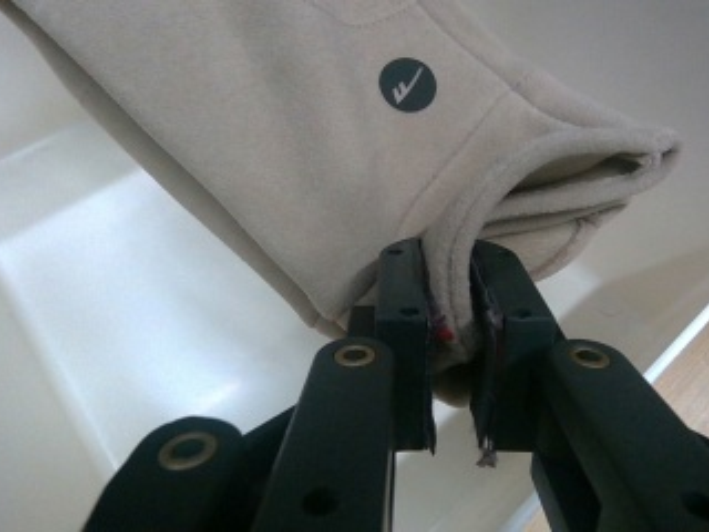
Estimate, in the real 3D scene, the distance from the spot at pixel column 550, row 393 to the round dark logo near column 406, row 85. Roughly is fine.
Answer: About 12 cm.
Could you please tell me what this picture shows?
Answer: A dark two-fingered gripper is holding the edge of a beige piece of fabric, which looks like a garment, over a glossy white surface.
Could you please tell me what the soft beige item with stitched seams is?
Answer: It appears to be a piece of clothing made of thick, soft fabric.
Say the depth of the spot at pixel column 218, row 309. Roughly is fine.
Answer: About 22 cm.
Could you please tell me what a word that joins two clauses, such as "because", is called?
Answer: It is called a conjunction.
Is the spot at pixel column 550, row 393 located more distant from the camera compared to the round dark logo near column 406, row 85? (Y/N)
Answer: N.
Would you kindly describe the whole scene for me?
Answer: A black gripper with brass-coloured rings at its joints reaches up from the bottom of the view and pinches the folded edge of a beige fabric item. The fabric has stitched seams and a dark round mark with a light design on it. Behind it is a glossy white surface, with a bit of wood-toned surface visible at the lower right.
